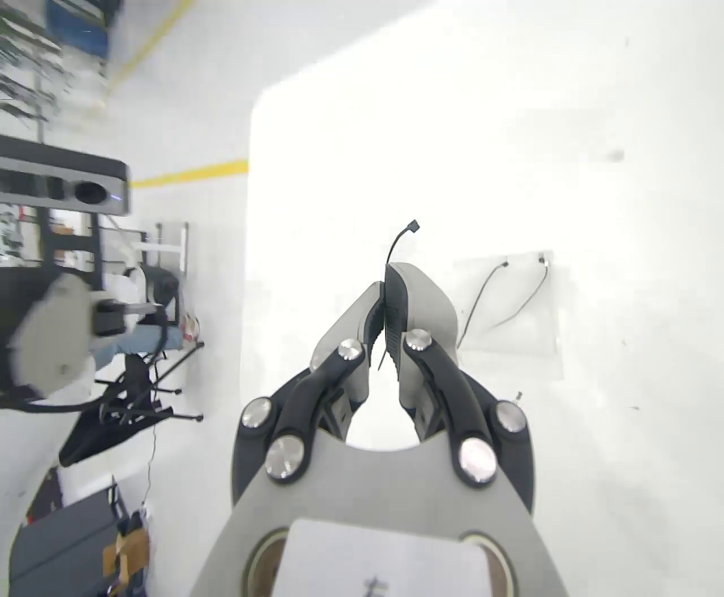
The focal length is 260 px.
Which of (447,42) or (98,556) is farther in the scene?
(98,556)

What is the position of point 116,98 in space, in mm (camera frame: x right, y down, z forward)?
(-3797, -2556, 3555)

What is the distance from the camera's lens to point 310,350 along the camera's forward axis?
0.377m

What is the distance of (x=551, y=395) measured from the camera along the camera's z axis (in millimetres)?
210

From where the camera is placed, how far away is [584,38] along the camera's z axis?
0.648 ft

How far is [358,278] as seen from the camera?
1.071 ft

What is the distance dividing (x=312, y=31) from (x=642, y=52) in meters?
1.737

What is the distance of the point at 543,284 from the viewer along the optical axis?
213 millimetres

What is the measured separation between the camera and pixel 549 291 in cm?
21.1

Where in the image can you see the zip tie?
(413, 226)

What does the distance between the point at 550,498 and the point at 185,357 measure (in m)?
2.868

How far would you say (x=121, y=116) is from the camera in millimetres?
3432

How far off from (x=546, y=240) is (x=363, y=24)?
4.923 ft

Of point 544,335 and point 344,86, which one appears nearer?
point 544,335

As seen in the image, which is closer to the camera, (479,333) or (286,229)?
(479,333)

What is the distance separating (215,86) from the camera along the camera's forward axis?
6.424 feet

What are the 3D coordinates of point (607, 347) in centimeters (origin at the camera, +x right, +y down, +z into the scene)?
(16.9, 5.2, 19.0)

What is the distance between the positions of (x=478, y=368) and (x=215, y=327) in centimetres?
231.5
